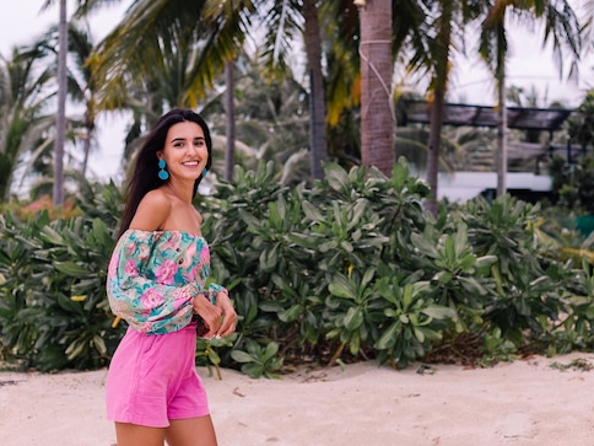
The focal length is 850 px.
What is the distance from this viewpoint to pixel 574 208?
807 inches

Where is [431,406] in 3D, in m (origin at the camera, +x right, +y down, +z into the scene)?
(0.67, 0.92, 4.26)

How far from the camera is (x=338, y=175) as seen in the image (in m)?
5.65

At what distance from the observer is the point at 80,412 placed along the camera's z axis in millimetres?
4359

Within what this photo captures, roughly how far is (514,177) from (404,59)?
32.6ft

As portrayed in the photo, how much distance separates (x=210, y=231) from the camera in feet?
18.3

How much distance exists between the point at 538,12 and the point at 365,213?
763 cm

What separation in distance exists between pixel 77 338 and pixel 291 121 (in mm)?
23157

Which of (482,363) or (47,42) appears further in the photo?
(47,42)

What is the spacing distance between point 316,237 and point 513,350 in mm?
1566

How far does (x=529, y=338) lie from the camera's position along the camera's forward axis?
6.36m

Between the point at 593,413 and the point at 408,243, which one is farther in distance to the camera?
the point at 408,243

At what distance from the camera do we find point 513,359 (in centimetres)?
553

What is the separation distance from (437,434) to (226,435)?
98 centimetres

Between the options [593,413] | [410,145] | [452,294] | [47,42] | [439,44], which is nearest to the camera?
[593,413]

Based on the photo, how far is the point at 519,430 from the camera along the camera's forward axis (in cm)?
385

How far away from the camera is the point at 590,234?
17817 millimetres

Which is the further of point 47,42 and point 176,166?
point 47,42

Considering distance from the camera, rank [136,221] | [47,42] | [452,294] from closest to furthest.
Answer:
[136,221] → [452,294] → [47,42]

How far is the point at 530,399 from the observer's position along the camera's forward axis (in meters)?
4.30

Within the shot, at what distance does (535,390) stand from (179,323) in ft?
8.68

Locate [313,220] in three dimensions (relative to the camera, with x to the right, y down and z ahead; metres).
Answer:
(0.11, -0.02, 5.40)

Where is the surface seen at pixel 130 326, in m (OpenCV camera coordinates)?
(-0.50, 0.31, 2.58)
